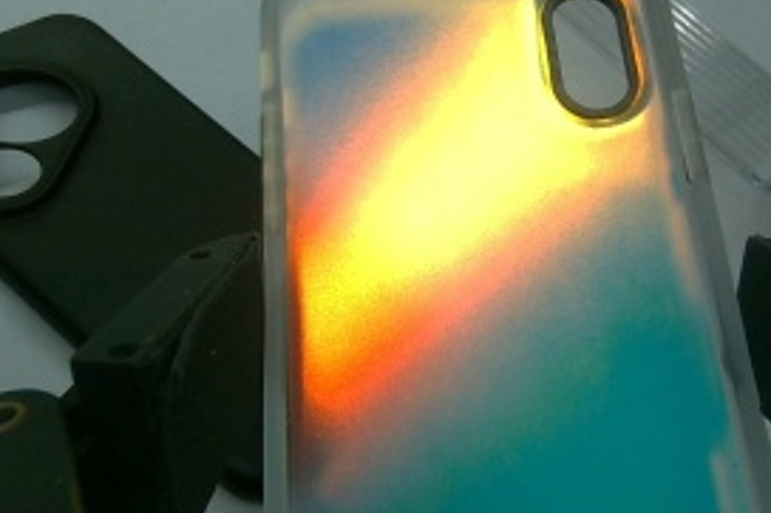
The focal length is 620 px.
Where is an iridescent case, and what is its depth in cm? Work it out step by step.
Pixel: (517, 454)
Opposite edges: (268, 271), (727, 267)
Size in pixels = √((727 - 268)² + (271 - 267)²) = 459 px
Real size ≈ 6.6 cm
Distance = focal length · real size / size in pixels = 620 · 6.6 / 459 = 8.9 cm
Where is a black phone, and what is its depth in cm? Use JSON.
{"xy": [83, 194], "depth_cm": 17.0}
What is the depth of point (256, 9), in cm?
24.9
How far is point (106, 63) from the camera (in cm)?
19.8
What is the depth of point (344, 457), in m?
0.081
